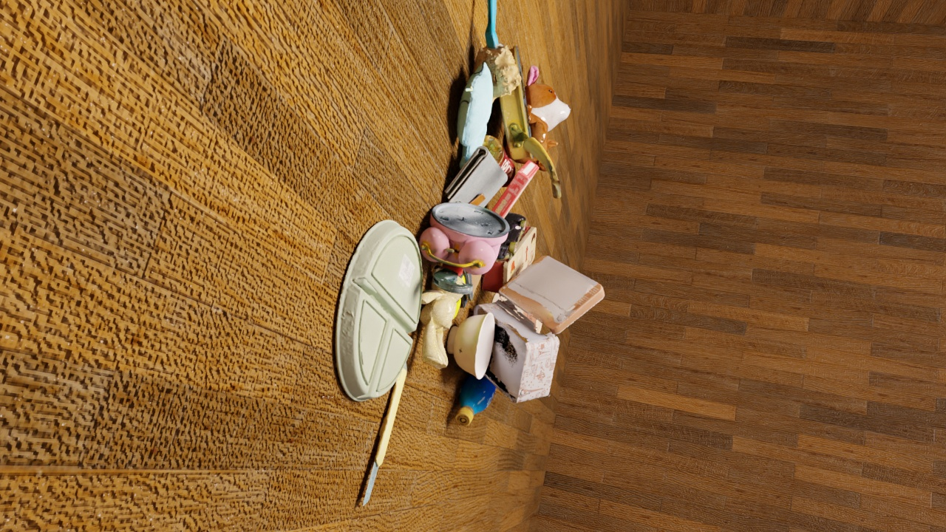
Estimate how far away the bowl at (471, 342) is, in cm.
119.8
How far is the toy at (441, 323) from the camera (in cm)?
101.4
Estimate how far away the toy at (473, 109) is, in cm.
105.1
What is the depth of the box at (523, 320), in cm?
126.9
